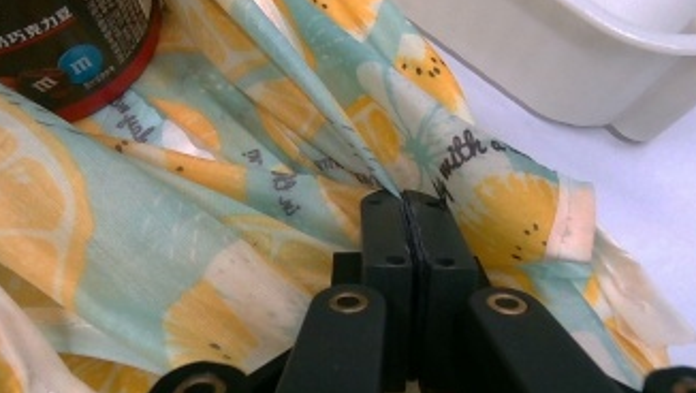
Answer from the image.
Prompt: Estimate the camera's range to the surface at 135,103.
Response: 4.8 inches

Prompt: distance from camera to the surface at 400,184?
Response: 3.8 inches

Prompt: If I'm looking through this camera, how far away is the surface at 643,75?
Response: 4.1 inches

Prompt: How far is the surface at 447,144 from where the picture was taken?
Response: 3.5 inches

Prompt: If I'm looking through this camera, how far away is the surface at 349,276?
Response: 3.1 inches

